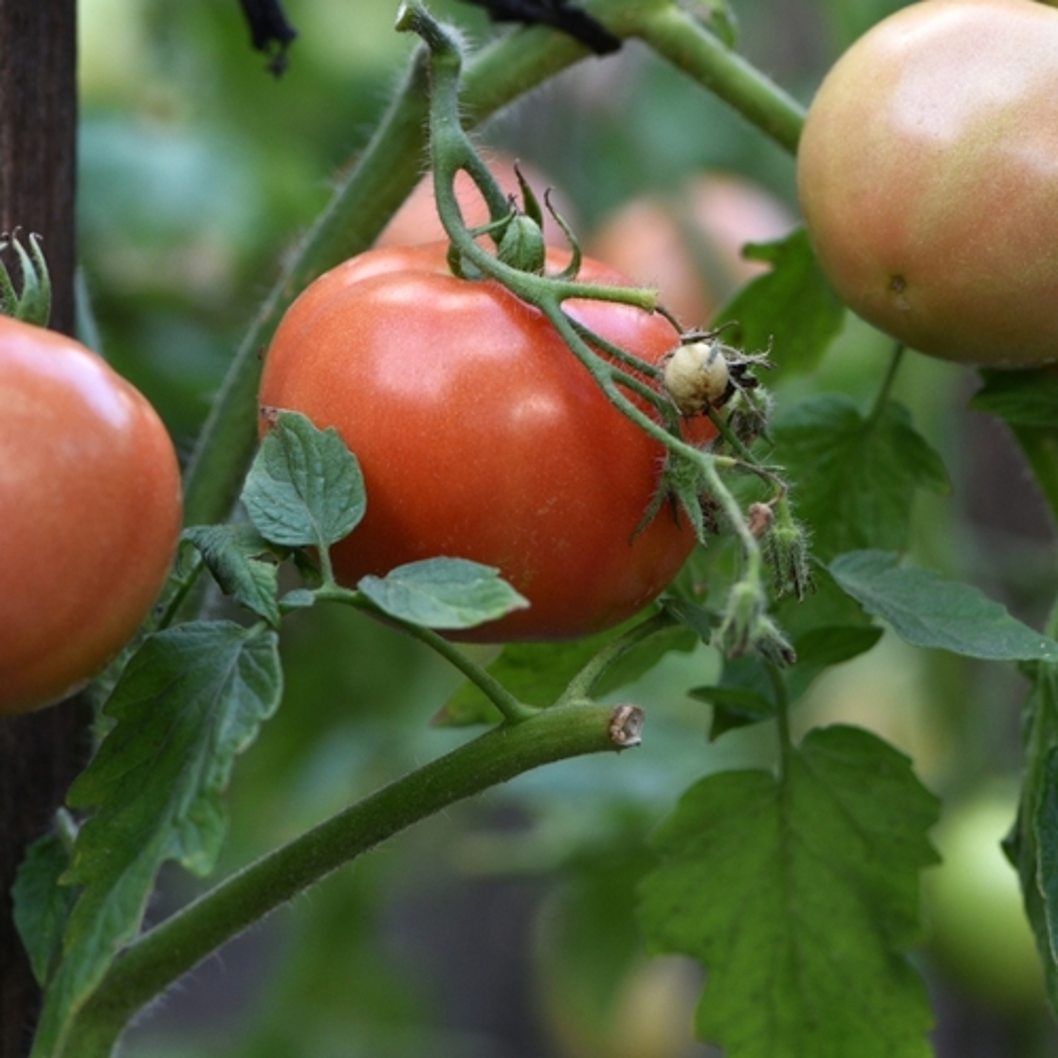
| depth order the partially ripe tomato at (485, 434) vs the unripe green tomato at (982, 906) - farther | unripe green tomato |
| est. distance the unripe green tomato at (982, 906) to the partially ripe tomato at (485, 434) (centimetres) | 49.5 |
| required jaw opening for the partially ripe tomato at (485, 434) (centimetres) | 8.0 |
